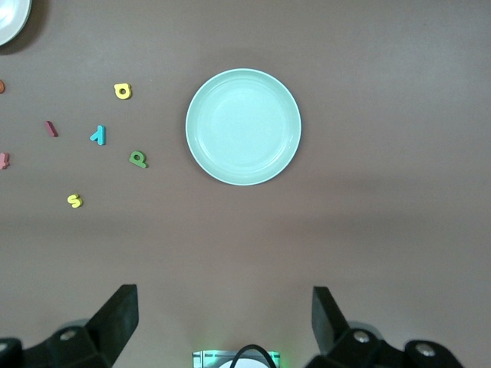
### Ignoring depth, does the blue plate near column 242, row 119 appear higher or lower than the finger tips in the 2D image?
The blue plate near column 242, row 119 is higher in the 2D image.

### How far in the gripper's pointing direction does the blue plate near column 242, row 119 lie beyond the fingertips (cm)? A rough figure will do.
About 38 cm along the axis.

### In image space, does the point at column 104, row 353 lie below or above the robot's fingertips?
In the picture, the point at column 104, row 353 is below the robot's fingertips.

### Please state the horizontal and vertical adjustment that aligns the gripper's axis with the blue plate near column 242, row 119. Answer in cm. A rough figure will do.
It's 1 cm to the right and 13 cm up.

